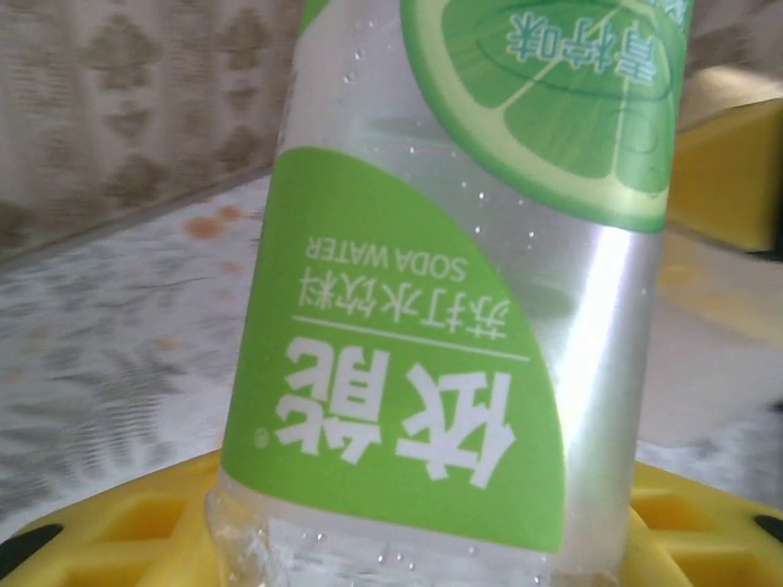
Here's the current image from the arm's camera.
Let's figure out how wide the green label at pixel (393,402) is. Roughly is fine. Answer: 4 cm
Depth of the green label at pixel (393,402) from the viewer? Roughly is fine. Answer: 6 cm
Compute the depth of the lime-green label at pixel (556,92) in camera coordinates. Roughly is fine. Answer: 6 cm
